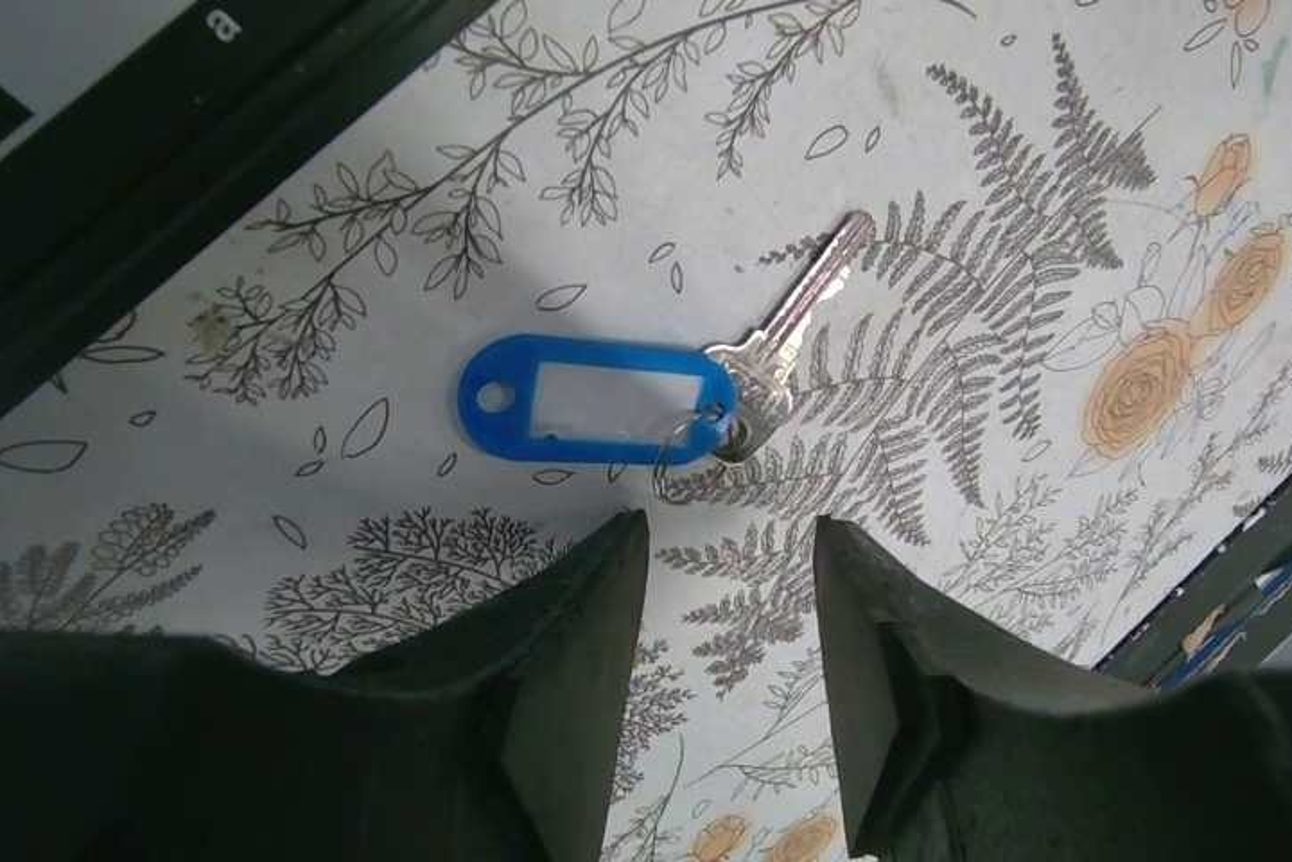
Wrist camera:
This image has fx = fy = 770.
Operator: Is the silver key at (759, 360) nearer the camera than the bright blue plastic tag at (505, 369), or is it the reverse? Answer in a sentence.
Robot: In this photo, of the silver key at (759, 360) and the bright blue plastic tag at (505, 369), the one closer to the camera is the bright blue plastic tag.
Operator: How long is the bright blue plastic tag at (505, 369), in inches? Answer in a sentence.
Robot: The length of the bright blue plastic tag at (505, 369) is about 2.0 inches.
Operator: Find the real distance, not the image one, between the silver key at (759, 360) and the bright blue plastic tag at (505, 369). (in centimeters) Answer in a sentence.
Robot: The direct distance between the silver key at (759, 360) and the bright blue plastic tag at (505, 369) works out to 4.8 centimeters.
